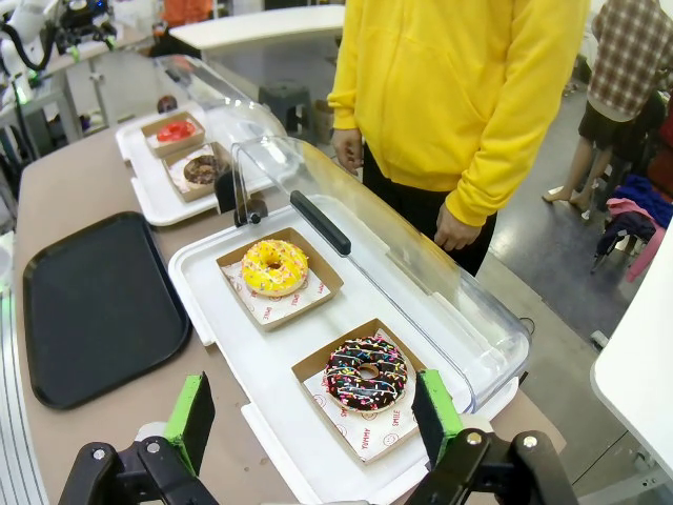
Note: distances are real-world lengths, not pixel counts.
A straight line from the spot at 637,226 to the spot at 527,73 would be 1629mm long.
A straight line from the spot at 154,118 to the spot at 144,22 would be 2734mm long.
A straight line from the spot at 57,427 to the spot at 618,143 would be 2452mm long.
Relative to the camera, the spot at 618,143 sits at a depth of 1626mm.
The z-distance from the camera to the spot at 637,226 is 1483mm.
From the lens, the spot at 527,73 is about 435mm away.
